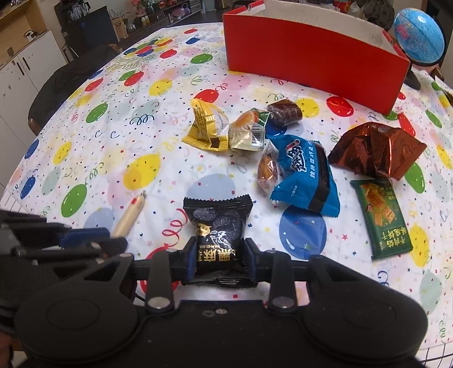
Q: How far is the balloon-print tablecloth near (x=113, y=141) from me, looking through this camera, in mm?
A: 263
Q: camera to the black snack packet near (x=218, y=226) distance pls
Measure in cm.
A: 14.0
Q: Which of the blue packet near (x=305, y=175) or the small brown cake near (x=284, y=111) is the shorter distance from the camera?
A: blue packet
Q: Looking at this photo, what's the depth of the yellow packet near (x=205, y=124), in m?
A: 0.214
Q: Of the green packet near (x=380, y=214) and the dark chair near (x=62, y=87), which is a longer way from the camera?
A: dark chair
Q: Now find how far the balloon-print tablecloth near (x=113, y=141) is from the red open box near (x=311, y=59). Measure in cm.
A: 30.7
